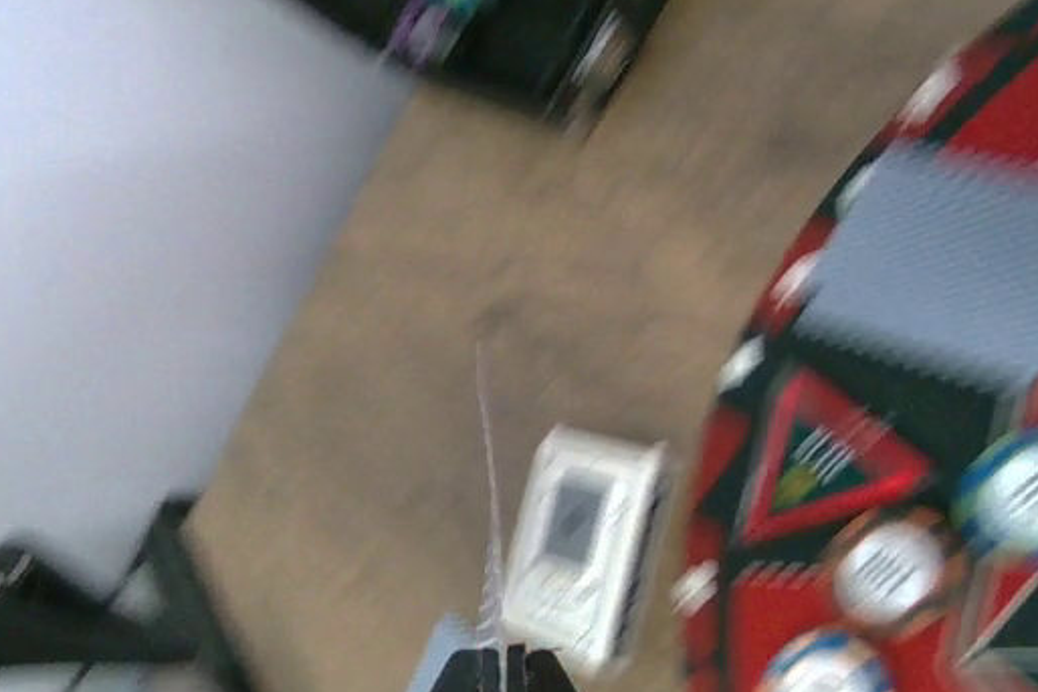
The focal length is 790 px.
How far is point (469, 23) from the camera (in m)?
0.50
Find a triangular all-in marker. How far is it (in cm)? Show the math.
Pixel: (831, 463)
Edge pixels: (778, 537), (867, 412)
Size in the image = √((867 − 778)² + (537 − 412)²) = 153 px
Actual size ≈ 5.6 cm
Distance from the camera = focal length × actual size / size in the image = 790 × 5.6 / 153 = 28.9 cm
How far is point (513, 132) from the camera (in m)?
0.48
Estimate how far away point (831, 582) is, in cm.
27.3
